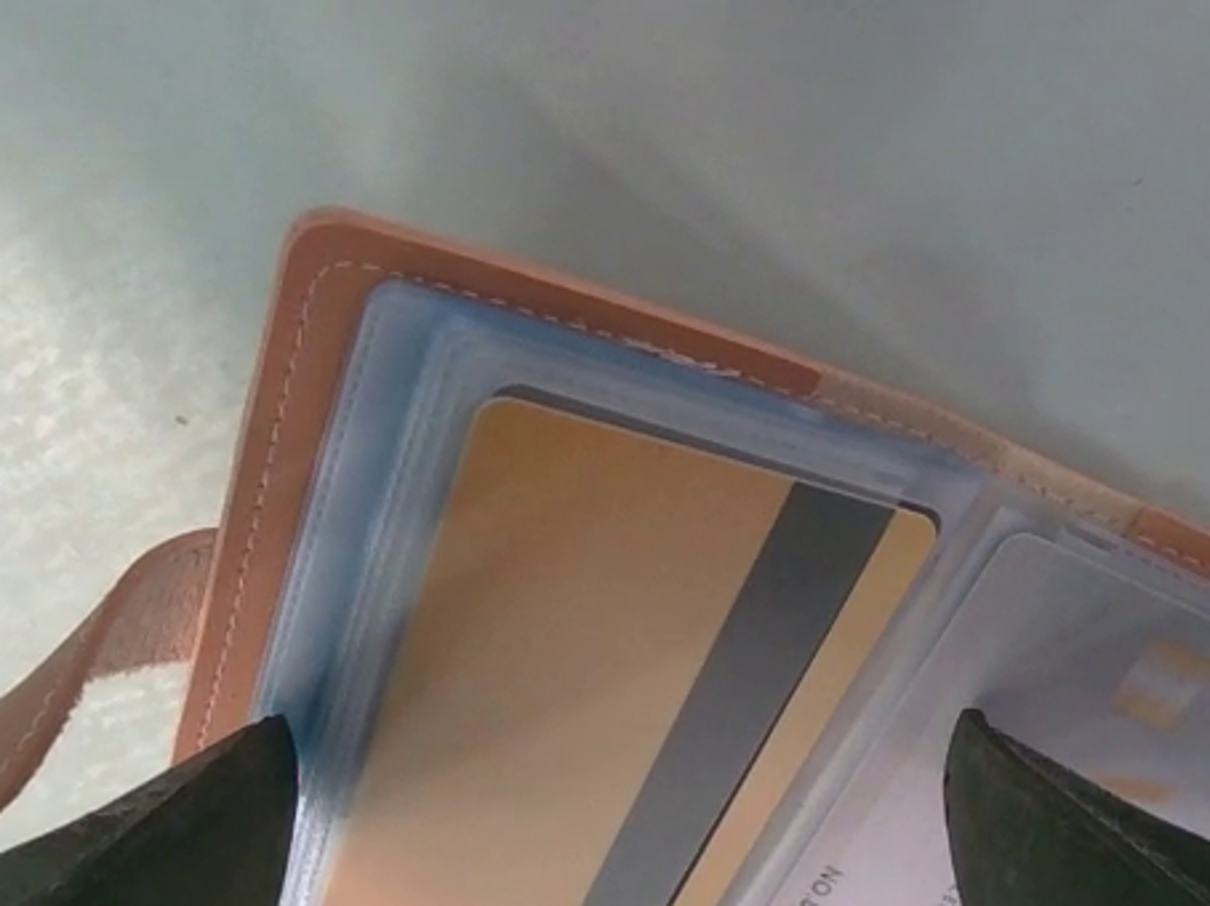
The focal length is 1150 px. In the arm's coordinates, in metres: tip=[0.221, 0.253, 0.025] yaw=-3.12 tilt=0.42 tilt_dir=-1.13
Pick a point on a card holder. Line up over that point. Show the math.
Card holder: pixel (632, 576)
Where the gripper would land: (618, 746)
Gap right in the picture ≈ 0.002 m
Gap up in the picture ≈ 0.027 m
Picture right, in the arm's axes = (cos(yaw), sin(yaw)) = (cos(-3.12), sin(-3.12)) = (-1.000, -0.022)
Picture up, in the arm's axes = (-sin(yaw), cos(yaw)) = (0.022, -1.000)
Move = gap right × picture right + gap up × picture up = 0.002 × (-1.000, -0.022) + 0.027 × (0.022, -1.000) = (-0.001, -0.027) m
Target = tip + move = (0.221, 0.253) + (-0.001, -0.027) = (0.220, 0.226) m
Distance to move = √((-0.001)² + (-0.027)²) = 0.027 m
Lined up before moving (within 0.02 m)? 0.027 ≥ 0.02, so no
